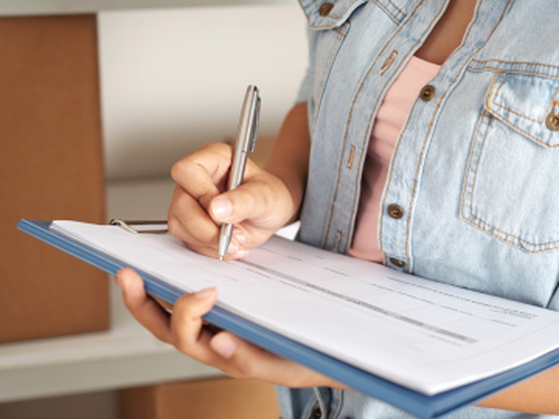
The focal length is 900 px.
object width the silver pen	11 millimeters.
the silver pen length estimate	131 millimeters.
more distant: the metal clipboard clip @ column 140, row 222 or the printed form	The metal clipboard clip.
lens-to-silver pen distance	661 millimeters.
